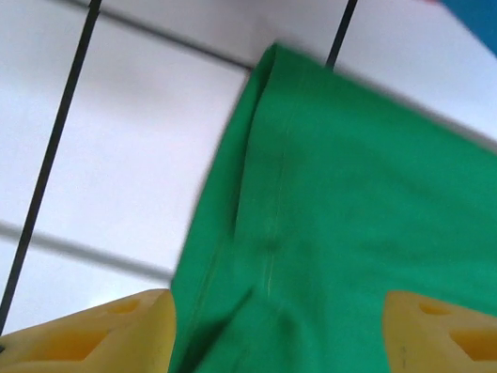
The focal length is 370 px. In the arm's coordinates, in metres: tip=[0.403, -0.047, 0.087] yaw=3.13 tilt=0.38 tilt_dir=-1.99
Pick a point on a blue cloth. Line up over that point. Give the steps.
Blue cloth: pixel (481, 2)
Going straight down, the gripper lands at: (250, 230)
Error right in the picture ~ 0.071 m
Error up in the picture ~ 0.086 m
Picture right, in the arm's axes = (cos(yaw), sin(yaw)) = (cos(3.13), sin(3.13)) = (-1.000, 0.012)
Picture up, in the arm's axes = (-sin(yaw), cos(yaw)) = (-0.012, -1.000)
Move = error right * picture right + error up * picture up = 0.071 * (-1.000, 0.012) + 0.086 * (-0.012, -1.000) = (-0.072, -0.085) m
New position = tip + move = (0.403, -0.047) + (-0.072, -0.085) = (0.331, -0.132) m
Length of the move = sqrt((-0.072)**2 + (-0.085)**2) = 0.111 m
Lined up already (within 0.02 m)? 0.111 >= 0.02, so no
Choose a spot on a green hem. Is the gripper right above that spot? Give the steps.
Green hem: pixel (378, 209)
Going straight down, the gripper lands at: (250, 230)
Error right in the picture ~ 0.060 m
Error up in the picture ~ 0.009 m
Picture right, in the arm's axes = (cos(yaw), sin(yaw)) = (cos(3.13), sin(3.13)) = (-1.000, 0.012)
Picture up, in the arm's axes = (-sin(yaw), cos(yaw)) = (-0.012, -1.000)
Move = error right * picture right + error up * picture up = 0.060 * (-1.000, 0.012) + 0.009 * (-0.012, -1.000) = (-0.060, -0.008) m
New position = tip + move = (0.403, -0.047) + (-0.060, -0.008) = (0.343, -0.055) m
Length of the move = sqrt((-0.060)**2 + (-0.008)**2) = 0.061 m
Lined up (within 0.02 m)? 0.061 >= 0.02, so no
